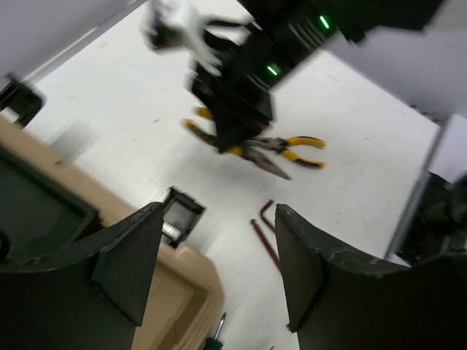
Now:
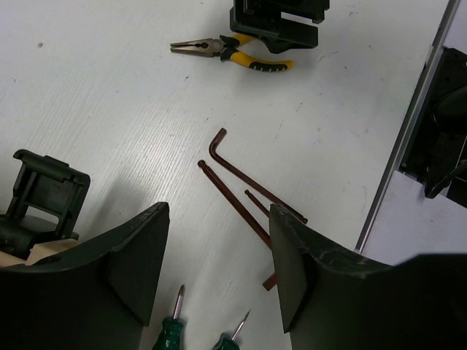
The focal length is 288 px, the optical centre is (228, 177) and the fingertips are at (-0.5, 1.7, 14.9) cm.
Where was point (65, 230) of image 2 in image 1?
[181, 241]
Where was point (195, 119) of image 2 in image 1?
[252, 191]
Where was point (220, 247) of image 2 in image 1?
[257, 288]
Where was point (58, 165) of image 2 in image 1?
[190, 199]
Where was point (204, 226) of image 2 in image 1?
[248, 269]
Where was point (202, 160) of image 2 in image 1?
[254, 219]
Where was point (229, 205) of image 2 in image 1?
[269, 256]
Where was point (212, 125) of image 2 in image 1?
[263, 196]
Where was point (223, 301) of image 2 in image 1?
[254, 333]
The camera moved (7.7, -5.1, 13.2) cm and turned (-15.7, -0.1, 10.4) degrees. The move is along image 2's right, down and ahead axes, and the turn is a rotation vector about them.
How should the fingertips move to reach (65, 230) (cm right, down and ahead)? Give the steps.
Match in image 1: (181, 241)
Lens distortion: small
Corrected for the turn = (181, 241) rotated by (15.7, 0.1, -10.4) degrees = (188, 169)
Disparity in x = 188 - 65 = 123 px
Pixels from centre = 188 - 228 = -40 px
Depth = (focal length × move right - pixels from centre × move ahead) / disparity = (288 × 7.7 - (-40) × 13.2) / 123 = (2217.6 - (-528)) / 123 = 2745.6 / 123 = 22.3 cm
Right of the camera = (x - centre x) × depth / focal length = (65 - 228) × 22.3 / 288 = -12.6 cm
Down from the camera = (y - centre y) × depth / focal length = (230 - 177) × 22.3 / 288 = 4.1 cm
Offset = (right, down, depth) - fingertips = (-12.6, 4.1, 22.3) - (-0.5, 1.7, 14.9) = (-12.1, 2.4, 7.4) cm
Would the fingertips close on that exact spot? no
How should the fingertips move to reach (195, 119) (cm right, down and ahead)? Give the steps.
Match in image 1: (252, 191)
Lens distortion: small
Corrected for the turn = (252, 191) rotated by (15.7, 0.1, -10.4) degrees = (248, 107)
Disparity in x = 248 - 195 = 53 px
Pixels from centre = 248 - 228 = 20 px
Depth = (focal length × move right - pixels from centre × move ahead) / disparity = (288 × 7.7 - 20 × 13.2) / 53 = (2217.6 - 264) / 53 = 1953.6 / 53 = 36.9 cm
Right of the camera ≈ -4.1 cm
Down from the camera ≈ -7.6 cm
Offset = (right, down, depth) - fingertips = (-4.1, -7.6, 36.9) - (-0.5, 1.7, 14.9) = (-3.6, -9.3, 22.0) cm
Would the fingertips close on that exact spot? no
